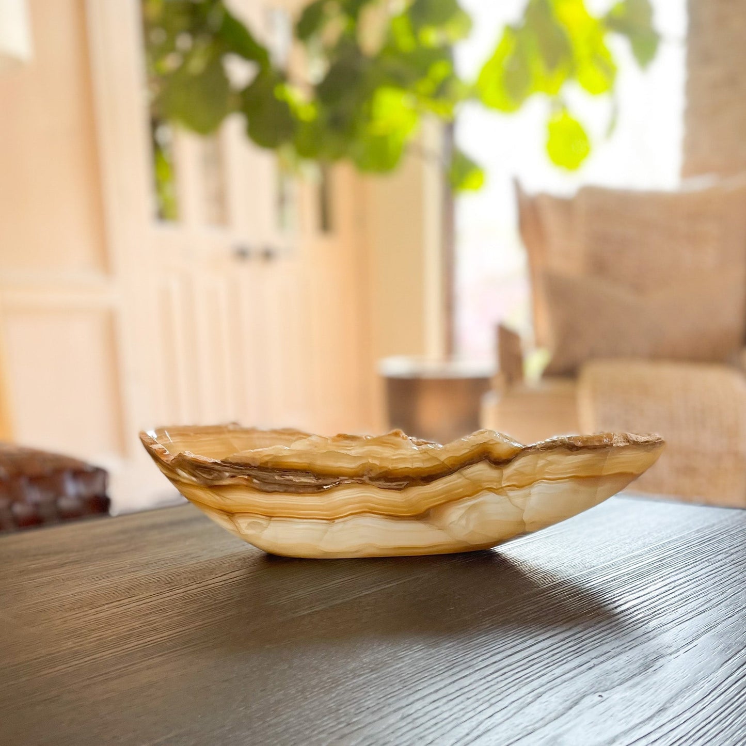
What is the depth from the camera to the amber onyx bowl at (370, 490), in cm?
43.1
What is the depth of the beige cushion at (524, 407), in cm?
151.6
